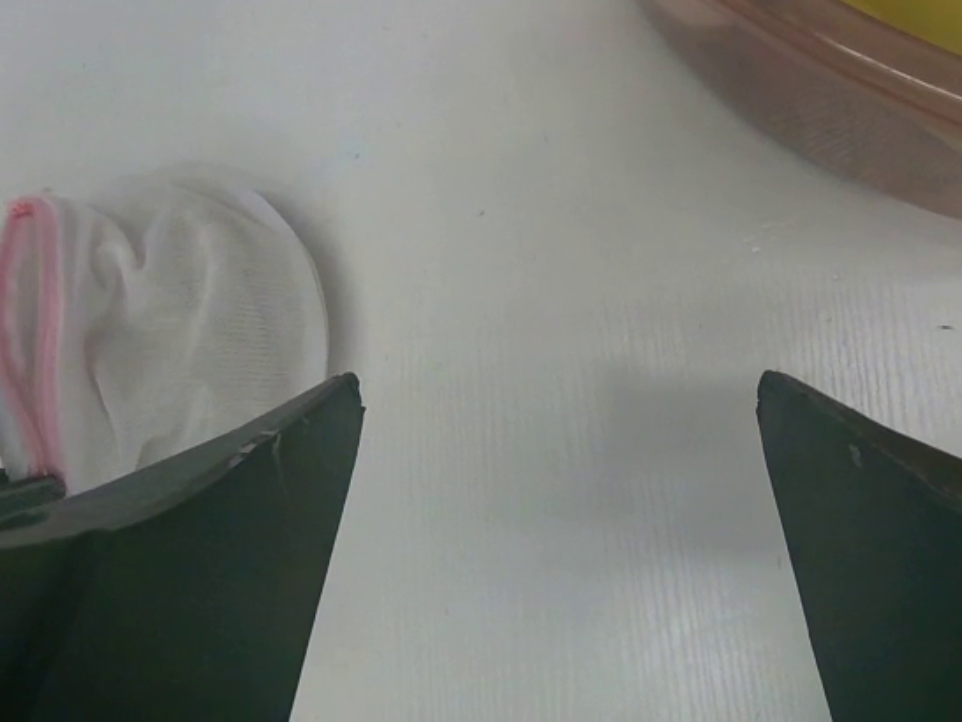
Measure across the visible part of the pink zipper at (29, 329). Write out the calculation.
Real size: about 10.7 cm
Edge pixels: (28, 198), (31, 460)
Apparent size = sqrt((31 - 28)^2 + (460 - 198)^2) = 262 px
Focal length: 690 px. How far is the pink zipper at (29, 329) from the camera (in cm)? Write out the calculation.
Distance from the camera = focal length * real size / apparent size = 690 * 10.7 / 262 = 28.2 cm
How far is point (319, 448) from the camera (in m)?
0.12
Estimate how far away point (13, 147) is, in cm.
40.9
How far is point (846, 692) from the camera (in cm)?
10.5
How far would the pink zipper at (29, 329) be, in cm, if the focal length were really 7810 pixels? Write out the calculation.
Distance from the camera = focal length * real size / apparent size = 7810 * 10.7 / 262 = 319.0 cm
